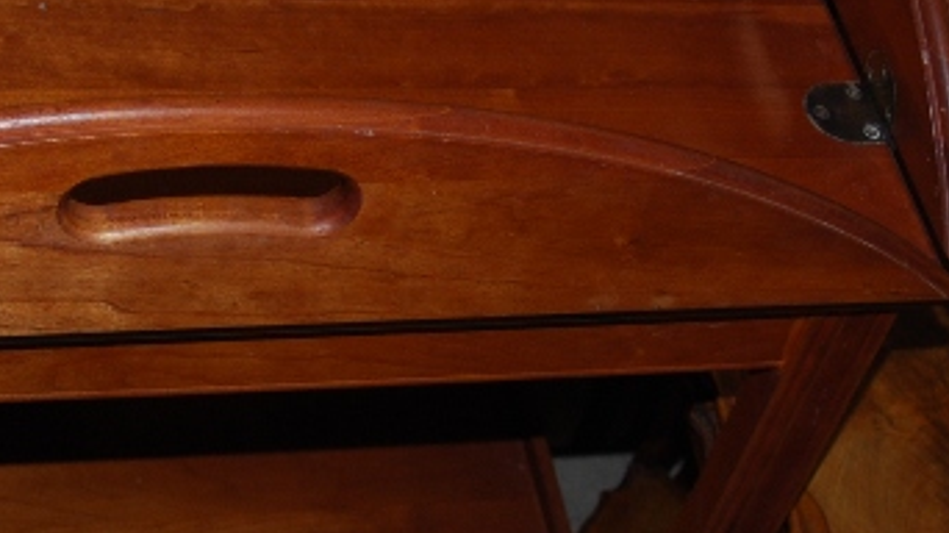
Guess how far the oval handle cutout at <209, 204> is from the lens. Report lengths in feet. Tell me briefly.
4.0 ft or so.
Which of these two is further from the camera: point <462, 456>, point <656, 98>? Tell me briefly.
point <462, 456>
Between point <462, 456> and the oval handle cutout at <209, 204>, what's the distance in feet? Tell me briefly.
Estimated: 1.7 ft.
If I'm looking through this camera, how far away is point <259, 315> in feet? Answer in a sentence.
The depth is 3.9 ft.
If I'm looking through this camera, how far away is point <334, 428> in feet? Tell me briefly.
5.6 ft, roughly.
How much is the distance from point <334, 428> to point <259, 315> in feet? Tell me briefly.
~1.7 ft
